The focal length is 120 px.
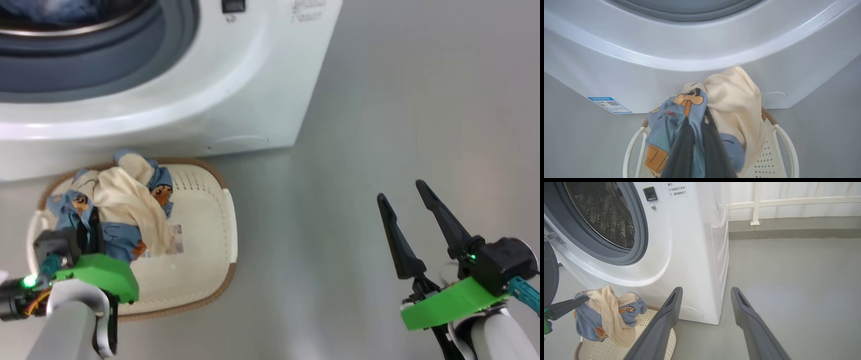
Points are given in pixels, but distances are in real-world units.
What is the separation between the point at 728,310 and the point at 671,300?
1.493 feet

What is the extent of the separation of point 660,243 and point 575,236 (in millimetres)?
286

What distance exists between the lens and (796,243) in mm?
817

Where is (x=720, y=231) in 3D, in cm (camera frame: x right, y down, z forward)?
(5.6, -11.3, 35.6)

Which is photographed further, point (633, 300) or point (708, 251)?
point (633, 300)

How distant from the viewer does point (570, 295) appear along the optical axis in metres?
0.745

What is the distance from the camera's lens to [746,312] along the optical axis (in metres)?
0.071

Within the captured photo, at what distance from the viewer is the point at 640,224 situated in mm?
250

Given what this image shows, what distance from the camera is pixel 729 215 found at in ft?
3.266

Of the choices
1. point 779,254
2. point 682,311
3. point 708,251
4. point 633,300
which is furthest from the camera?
point 779,254

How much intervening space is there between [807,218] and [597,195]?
4.395ft

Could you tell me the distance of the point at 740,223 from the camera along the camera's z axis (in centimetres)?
99.5

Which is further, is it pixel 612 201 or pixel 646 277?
pixel 612 201

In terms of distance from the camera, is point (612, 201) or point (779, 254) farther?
point (779, 254)

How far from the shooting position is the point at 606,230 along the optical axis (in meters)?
0.436

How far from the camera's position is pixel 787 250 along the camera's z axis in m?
0.766

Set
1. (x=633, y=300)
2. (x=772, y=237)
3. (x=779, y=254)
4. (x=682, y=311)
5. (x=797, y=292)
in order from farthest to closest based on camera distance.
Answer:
(x=772, y=237) > (x=779, y=254) > (x=797, y=292) > (x=682, y=311) > (x=633, y=300)

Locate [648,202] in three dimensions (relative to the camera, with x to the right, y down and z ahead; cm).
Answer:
(-9.7, -12.3, 21.9)

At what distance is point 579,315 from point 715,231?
352 mm

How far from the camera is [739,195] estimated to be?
2.800 feet

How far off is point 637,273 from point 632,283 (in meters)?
0.052

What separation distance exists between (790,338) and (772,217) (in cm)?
94.8

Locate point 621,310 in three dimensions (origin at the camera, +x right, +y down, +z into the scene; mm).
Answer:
(-200, 103, 299)
